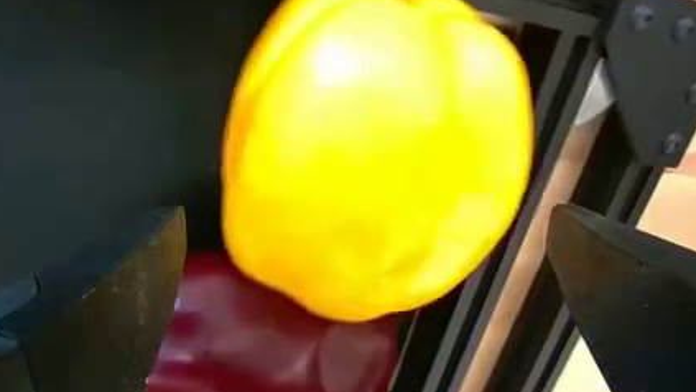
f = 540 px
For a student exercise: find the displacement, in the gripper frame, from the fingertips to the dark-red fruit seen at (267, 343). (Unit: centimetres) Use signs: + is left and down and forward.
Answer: 3.0, 5.8, 3.6
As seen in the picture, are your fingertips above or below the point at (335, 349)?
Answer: above
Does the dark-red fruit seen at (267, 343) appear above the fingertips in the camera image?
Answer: no
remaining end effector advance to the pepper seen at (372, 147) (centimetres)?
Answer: 4.0
